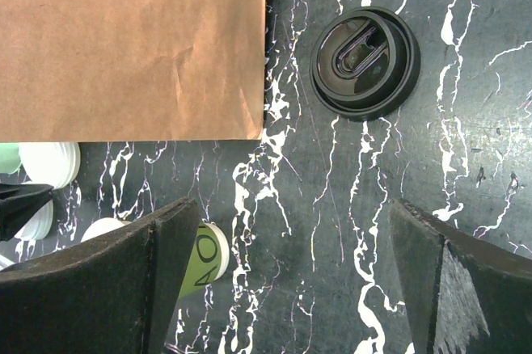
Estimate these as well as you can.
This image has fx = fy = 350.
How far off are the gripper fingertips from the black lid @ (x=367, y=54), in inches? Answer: approx. 6.4 in
